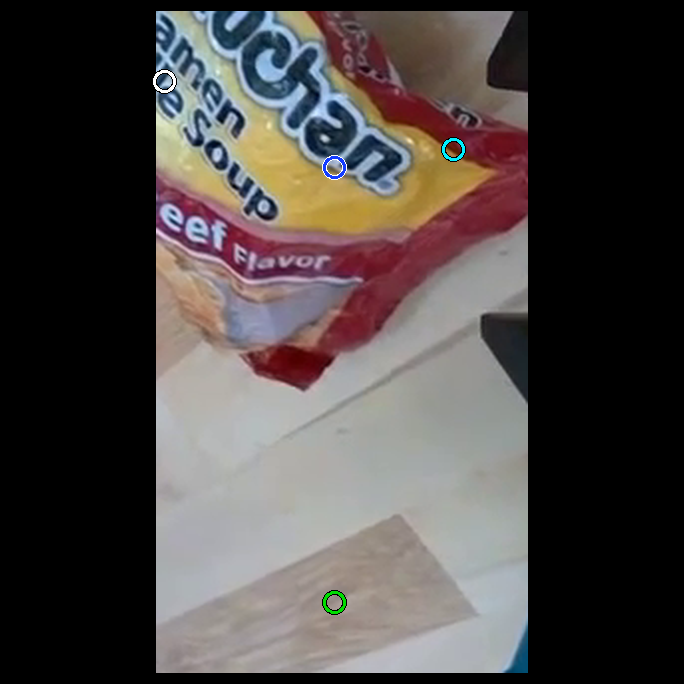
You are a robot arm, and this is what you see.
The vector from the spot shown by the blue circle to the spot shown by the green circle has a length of 19 cm.
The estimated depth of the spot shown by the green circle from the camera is 26 cm.
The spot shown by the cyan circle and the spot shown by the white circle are 6 cm apart.
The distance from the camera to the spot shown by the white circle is 13 cm.
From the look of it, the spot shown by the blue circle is 12 cm from the camera.
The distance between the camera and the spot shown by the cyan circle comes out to 12 cm.
